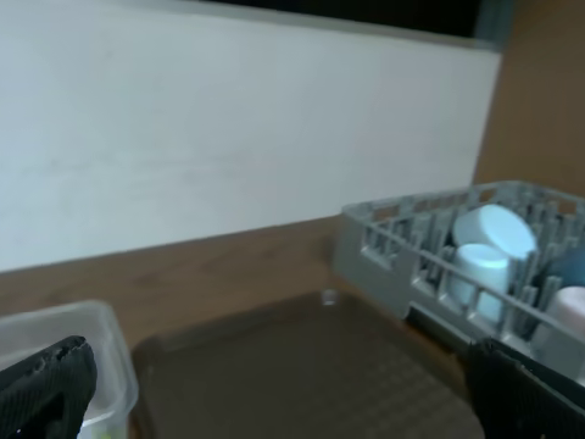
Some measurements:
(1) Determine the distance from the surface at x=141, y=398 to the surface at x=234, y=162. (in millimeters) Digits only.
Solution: 418
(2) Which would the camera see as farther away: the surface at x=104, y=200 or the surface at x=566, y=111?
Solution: surface at x=566, y=111
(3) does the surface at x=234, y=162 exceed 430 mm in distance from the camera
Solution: yes
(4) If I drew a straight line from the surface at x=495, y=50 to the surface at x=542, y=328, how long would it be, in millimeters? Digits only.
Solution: 820
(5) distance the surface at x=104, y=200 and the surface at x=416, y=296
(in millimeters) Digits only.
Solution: 460
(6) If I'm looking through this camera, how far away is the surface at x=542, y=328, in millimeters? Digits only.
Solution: 368
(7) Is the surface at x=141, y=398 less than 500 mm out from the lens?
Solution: yes
